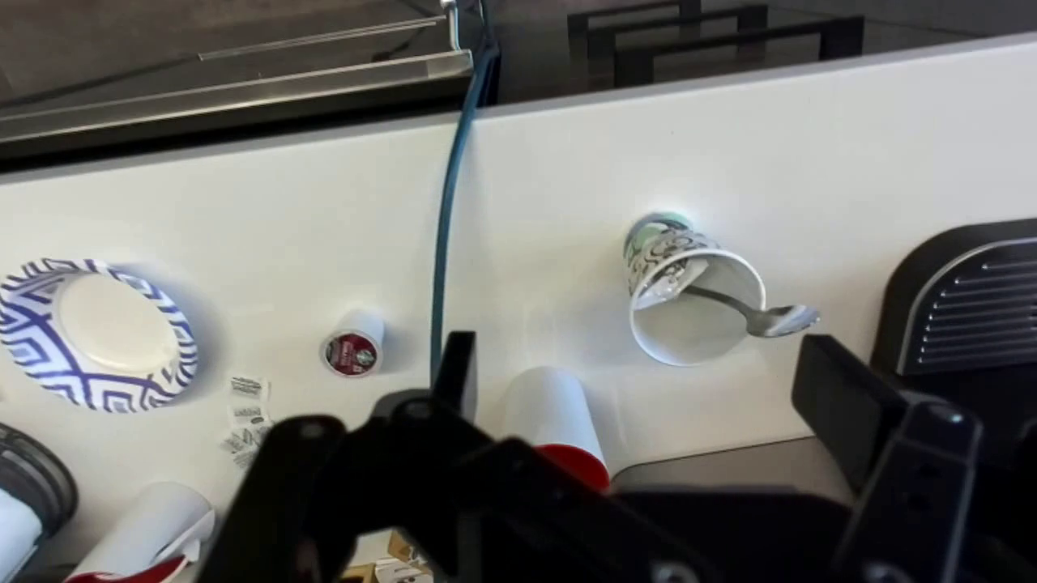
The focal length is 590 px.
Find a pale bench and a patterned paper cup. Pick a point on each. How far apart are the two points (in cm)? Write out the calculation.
Pale bench: pixel (859, 163), depth ≈ 45.3 cm
Patterned paper cup: pixel (685, 334), depth ≈ 42.0 cm
Offset in the image plane ≈ 19.1 cm
Depth offset = 45.3 − 42.0 = 3.3 cm
Total distance = √(offset in the image plane² + depth offset²) = √(19.1² + 3.3²) = 19.4 cm
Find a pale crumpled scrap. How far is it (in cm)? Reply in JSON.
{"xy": [669, 282], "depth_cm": 39.2}
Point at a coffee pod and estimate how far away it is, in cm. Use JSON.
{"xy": [355, 345], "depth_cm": 47.2}
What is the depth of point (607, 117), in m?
0.437
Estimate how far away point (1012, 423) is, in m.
0.453
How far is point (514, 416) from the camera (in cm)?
49.2
